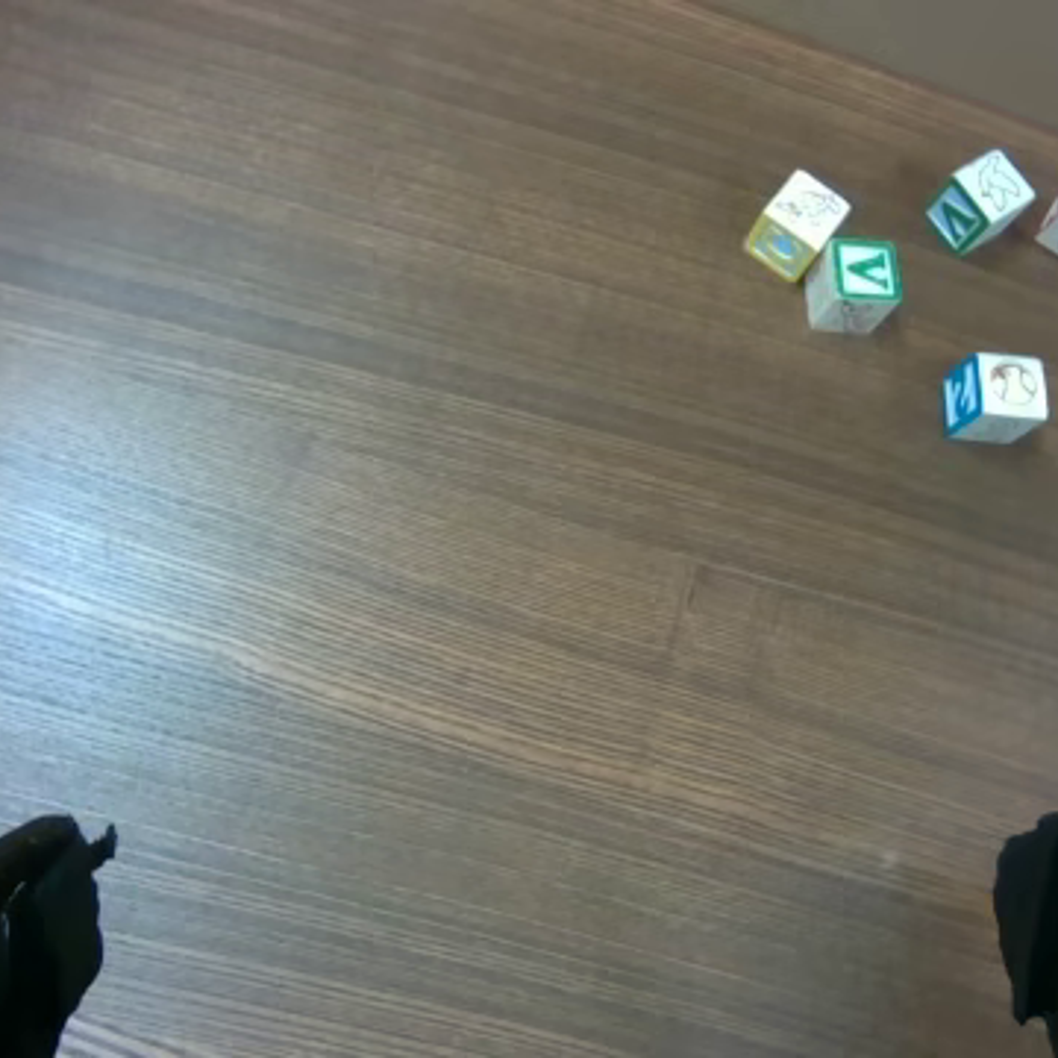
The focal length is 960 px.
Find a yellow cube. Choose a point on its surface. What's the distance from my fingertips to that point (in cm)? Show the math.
Where the fingertips would meet: pixel (552, 870), depth ≈ 9.5 cm
Yellow cube: pixel (792, 230), depth ≈ 42.0 cm
Forward = object depth − fingertip depth = 42.0 − 9.5 = 32.5 cm
Right of the fingertips ≈ 10.2 cm
Down from the fingertips ≈ -16.7 cm
Total distance = √(forward² + right² + down²) = √(32.5² + 10.2² + (-16.7)²) = 37.9 cm
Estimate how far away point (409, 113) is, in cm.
44.3
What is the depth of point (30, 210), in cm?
40.1
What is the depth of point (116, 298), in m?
0.395
